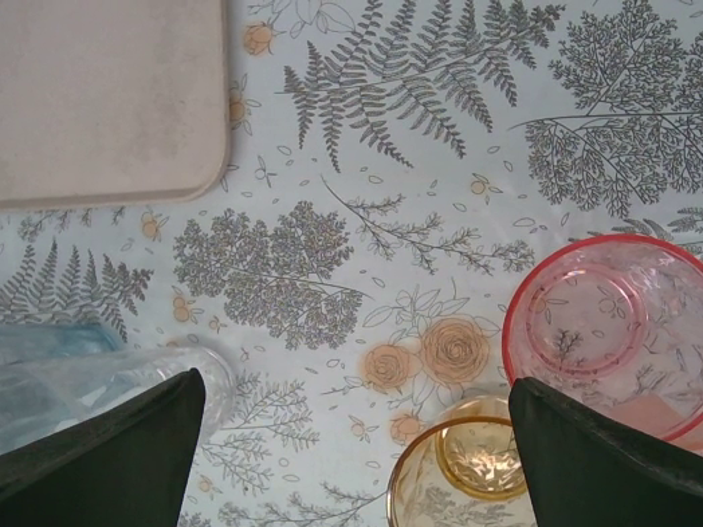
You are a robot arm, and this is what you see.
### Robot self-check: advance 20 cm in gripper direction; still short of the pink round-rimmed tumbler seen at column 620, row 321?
No.

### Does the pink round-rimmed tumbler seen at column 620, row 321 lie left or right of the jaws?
right

